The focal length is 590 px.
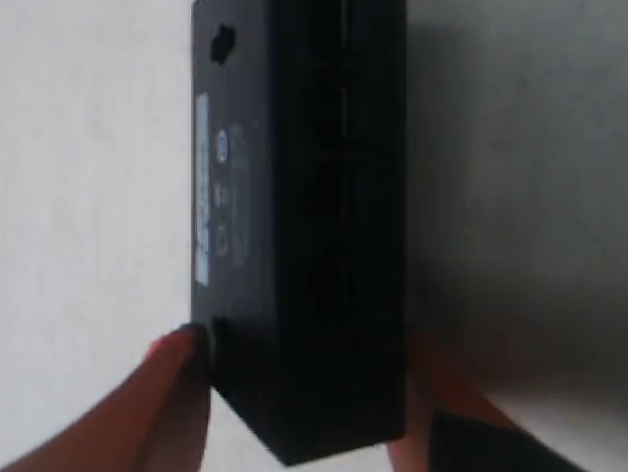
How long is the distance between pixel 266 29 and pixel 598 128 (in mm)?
59

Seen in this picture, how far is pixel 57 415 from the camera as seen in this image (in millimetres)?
200

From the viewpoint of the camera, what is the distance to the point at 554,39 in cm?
10.4

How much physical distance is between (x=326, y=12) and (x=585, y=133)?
50mm

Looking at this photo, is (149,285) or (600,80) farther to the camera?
(149,285)

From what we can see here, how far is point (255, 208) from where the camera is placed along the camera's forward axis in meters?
0.090

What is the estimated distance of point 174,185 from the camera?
15.9 cm

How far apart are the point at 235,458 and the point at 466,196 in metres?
0.091

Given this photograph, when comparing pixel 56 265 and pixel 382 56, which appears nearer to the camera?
pixel 382 56

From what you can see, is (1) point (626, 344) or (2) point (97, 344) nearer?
(1) point (626, 344)

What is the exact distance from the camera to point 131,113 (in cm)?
16.6

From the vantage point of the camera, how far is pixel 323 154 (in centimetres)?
8.5

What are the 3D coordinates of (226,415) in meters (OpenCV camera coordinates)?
(-0.023, 0.047, 0.157)

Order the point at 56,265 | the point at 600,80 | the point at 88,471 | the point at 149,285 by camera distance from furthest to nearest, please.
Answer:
the point at 56,265 → the point at 149,285 → the point at 600,80 → the point at 88,471

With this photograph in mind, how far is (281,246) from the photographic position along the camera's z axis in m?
0.084

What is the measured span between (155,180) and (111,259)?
31 millimetres

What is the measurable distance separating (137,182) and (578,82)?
11.6cm

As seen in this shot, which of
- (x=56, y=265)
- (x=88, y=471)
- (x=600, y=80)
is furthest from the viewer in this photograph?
(x=56, y=265)

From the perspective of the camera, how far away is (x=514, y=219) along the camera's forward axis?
0.111 metres

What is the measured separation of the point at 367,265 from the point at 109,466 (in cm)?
4.3

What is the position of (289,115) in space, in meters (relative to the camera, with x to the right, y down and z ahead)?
(-0.003, -0.017, 0.083)

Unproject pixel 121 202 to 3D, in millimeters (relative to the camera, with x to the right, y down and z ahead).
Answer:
(-56, -10, 172)

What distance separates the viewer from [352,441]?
0.090m
